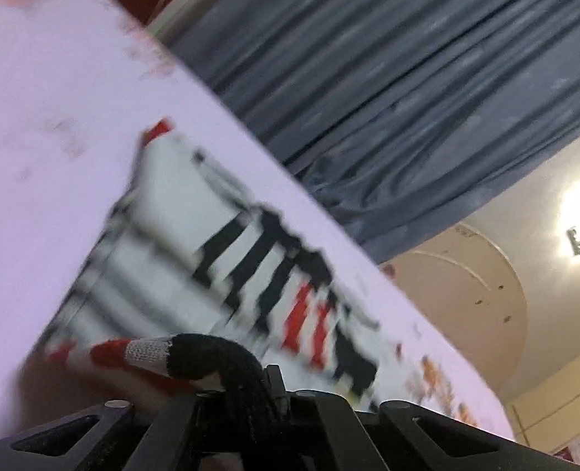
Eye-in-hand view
closer to camera: the surface at (518, 21) or the surface at (481, 337)? -> the surface at (518, 21)
Depth estimate for the surface at (52, 269), please. -> roughly 19 centimeters
Which one is deeper in the image, the surface at (564, 110) or the spot near (167, 274)? -> the surface at (564, 110)
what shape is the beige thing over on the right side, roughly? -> rounded, with curved edges
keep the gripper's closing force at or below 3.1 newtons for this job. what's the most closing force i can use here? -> you can use up to 3.1 newtons.
From where this photo was taken, how far away is the surface at (218, 84)? -> roughly 162 centimeters
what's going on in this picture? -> a blurry, tilted view from a gripper camera shows a striped grey, dark and red piece of fabric lying on a pale surface, with a dark area and a beige rounded object beyond it.
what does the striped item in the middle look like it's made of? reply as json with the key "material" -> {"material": "fabric"}
